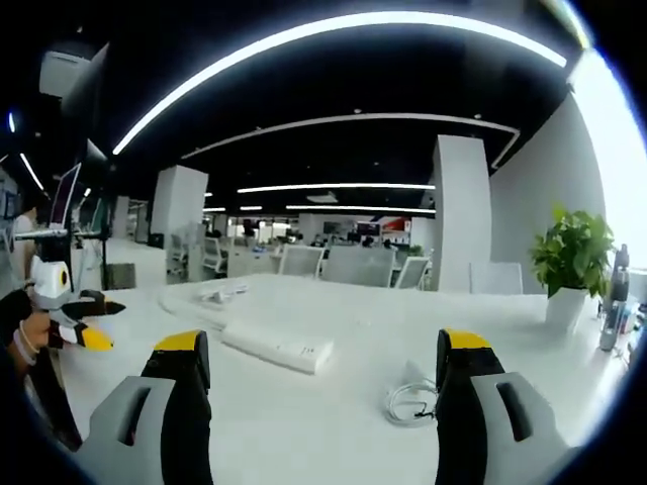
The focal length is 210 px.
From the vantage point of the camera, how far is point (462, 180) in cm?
214.3

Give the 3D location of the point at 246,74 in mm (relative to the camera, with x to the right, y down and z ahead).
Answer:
(-832, -1839, 1702)

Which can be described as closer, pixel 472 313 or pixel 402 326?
pixel 402 326

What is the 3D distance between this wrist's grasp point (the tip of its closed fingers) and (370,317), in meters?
0.496

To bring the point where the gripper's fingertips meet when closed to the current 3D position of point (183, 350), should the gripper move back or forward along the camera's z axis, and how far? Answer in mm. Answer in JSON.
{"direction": "back", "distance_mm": 55}

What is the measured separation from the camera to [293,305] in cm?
65.8

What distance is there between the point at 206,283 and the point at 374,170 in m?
3.752

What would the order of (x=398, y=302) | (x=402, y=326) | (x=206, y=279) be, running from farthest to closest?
(x=206, y=279) > (x=398, y=302) > (x=402, y=326)

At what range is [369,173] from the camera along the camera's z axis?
158.77 inches

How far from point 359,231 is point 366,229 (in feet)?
0.524

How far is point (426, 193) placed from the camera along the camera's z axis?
4155 millimetres

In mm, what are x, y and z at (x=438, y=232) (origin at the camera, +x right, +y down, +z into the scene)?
(1499, -115, 2480)

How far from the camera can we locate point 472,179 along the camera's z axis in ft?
6.835

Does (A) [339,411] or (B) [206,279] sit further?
(B) [206,279]

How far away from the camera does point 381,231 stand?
443.7cm

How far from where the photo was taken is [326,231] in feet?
15.686

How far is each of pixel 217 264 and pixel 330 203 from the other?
2615mm

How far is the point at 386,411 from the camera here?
0.195m

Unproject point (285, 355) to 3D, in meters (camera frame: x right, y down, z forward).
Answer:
(-0.059, 0.182, 0.306)

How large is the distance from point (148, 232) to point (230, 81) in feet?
14.327

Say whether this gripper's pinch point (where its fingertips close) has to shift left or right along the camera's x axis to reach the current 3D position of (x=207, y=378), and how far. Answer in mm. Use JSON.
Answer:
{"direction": "left", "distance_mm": 65}

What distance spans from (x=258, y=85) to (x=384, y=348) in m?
2.667

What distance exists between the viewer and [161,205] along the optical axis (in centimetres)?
385.6

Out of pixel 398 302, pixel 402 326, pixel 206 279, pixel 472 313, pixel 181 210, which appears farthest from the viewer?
pixel 181 210

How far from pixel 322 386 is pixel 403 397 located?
116mm

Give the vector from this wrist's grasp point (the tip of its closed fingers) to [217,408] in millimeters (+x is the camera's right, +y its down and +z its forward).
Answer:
(-135, 143, 45)

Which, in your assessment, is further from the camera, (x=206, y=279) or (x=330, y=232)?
(x=330, y=232)
